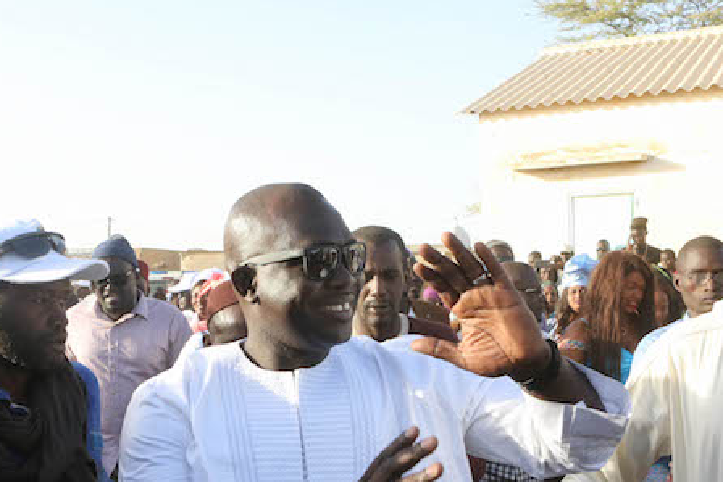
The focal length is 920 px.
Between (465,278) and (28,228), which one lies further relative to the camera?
(28,228)

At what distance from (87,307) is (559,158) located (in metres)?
9.59

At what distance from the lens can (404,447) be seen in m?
1.55

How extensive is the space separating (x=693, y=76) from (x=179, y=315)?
10.5 m

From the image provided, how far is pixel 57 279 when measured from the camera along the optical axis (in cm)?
297

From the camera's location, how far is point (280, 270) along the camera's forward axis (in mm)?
2112

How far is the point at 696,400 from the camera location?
2599mm

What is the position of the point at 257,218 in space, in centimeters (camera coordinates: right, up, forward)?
(-25, 5, 218)

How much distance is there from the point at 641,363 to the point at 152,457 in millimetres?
1538

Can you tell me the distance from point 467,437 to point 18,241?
1.70m

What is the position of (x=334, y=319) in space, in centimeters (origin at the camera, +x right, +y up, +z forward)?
(-6, -18, 208)

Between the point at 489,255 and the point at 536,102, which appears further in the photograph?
the point at 536,102

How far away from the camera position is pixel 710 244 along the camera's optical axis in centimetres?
526

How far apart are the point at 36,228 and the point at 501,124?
12.1 metres

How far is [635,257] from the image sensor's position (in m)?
5.49

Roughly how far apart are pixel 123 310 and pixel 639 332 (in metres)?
3.10

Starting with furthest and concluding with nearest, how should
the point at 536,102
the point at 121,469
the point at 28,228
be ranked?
the point at 536,102 > the point at 28,228 > the point at 121,469

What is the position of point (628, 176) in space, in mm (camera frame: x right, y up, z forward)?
(3962, 951, 13749)

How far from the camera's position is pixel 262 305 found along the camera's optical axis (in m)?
2.15

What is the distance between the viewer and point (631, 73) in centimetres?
1501

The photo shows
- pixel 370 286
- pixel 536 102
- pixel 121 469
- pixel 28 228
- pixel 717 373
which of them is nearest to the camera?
pixel 121 469

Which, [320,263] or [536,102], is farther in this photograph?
[536,102]

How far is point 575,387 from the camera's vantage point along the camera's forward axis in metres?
2.06
